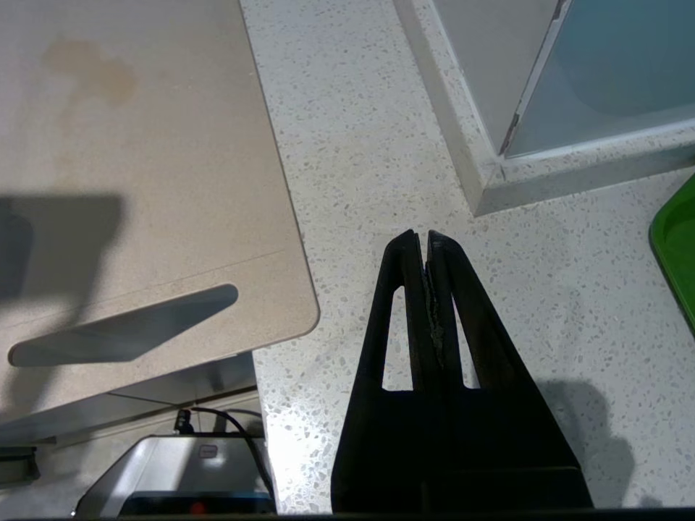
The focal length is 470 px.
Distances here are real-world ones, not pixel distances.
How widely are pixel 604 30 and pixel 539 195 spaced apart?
0.130 meters

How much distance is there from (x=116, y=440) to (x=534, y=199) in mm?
1116

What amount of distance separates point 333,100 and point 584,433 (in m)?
0.301

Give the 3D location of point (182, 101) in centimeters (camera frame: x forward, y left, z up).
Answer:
(38.4, 13.2, 12.8)

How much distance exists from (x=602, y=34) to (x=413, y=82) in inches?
7.21

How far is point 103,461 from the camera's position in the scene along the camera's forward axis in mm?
1080

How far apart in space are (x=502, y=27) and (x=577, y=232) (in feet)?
0.504

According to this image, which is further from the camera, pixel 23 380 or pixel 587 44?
pixel 23 380

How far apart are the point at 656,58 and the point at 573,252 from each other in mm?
131

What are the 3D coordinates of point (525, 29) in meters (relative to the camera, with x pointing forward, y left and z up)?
(0.217, -0.086, 0.112)

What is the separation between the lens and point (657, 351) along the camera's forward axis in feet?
0.939

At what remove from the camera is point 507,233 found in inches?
12.75

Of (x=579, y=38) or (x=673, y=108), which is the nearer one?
(x=579, y=38)

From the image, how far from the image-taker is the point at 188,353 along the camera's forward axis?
31.3 cm

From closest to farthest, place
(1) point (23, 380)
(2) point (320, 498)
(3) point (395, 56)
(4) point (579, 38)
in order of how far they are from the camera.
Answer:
(4) point (579, 38), (2) point (320, 498), (1) point (23, 380), (3) point (395, 56)

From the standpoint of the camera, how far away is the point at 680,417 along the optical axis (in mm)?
271

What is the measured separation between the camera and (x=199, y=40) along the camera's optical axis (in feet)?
1.327

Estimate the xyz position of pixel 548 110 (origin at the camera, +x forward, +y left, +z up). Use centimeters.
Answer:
(25.5, -11.4, 8.5)

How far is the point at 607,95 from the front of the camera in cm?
25.4

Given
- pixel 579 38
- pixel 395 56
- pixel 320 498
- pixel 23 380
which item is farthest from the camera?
pixel 395 56

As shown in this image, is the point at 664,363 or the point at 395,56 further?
the point at 395,56

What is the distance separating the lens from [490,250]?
0.321 meters

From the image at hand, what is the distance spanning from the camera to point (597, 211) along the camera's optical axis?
1.059ft
